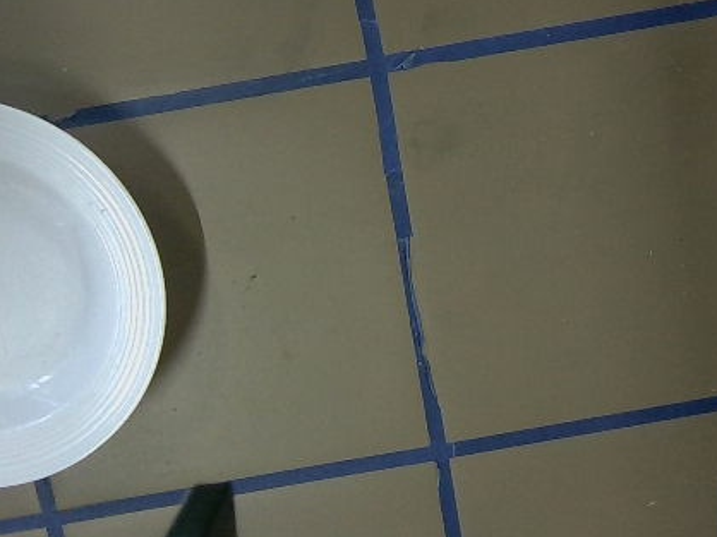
Prompt: How much approach distance remains between the fingertips and the plate seen at (16, 295) (mm)?
Response: 311

Prompt: Horizontally speaking, is the plate seen at (16, 295) right of the tool tip?
Response: nope

